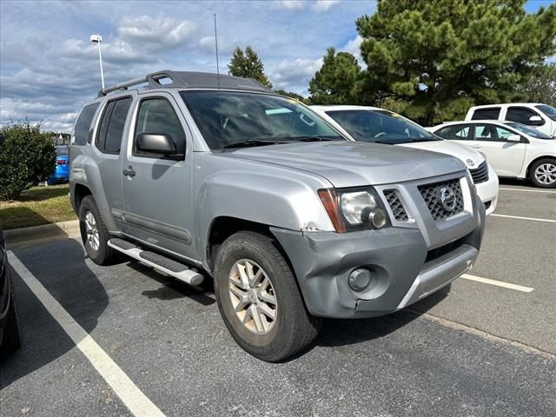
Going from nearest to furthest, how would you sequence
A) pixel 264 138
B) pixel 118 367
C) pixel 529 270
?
pixel 118 367 → pixel 264 138 → pixel 529 270

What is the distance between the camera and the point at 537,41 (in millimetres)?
17703

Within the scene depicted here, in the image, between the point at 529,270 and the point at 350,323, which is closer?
the point at 350,323

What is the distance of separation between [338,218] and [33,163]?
8599 mm

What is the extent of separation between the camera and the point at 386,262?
7.93 ft

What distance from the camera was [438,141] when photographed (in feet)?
21.1

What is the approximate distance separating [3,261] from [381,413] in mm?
2490

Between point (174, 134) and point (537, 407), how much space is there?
3016 mm

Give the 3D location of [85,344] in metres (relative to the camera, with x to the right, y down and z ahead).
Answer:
(-1.42, 1.00, 3.26)

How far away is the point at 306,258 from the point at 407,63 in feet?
61.4

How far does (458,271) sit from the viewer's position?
9.56 feet

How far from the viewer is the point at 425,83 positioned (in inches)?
768

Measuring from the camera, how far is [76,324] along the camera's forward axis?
3.61m

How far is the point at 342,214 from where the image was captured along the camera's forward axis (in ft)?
7.97

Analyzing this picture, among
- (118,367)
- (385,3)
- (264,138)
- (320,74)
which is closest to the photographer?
(118,367)

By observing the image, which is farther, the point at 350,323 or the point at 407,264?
the point at 350,323

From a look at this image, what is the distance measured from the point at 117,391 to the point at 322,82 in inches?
958

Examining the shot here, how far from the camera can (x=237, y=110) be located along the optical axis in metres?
3.70

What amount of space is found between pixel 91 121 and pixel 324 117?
2.70 m

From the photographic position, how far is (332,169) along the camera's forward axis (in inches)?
102

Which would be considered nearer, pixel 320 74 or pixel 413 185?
pixel 413 185

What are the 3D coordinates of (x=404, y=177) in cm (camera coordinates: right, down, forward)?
(76, -19, 266)

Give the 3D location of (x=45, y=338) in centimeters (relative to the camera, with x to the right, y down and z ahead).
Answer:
(-177, 99, 338)
